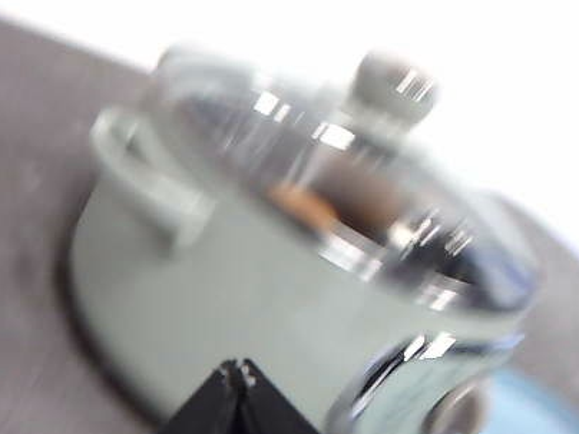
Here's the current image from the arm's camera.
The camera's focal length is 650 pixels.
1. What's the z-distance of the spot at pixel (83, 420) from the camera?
Its depth is about 0.306 meters.
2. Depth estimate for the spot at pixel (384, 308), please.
0.272 meters or so.
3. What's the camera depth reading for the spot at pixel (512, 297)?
I'd estimate 0.347 meters.
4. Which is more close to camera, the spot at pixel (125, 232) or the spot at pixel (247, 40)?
It looks like the spot at pixel (125, 232) is nearer.
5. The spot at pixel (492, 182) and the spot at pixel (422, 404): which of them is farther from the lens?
I'd go with the spot at pixel (492, 182).
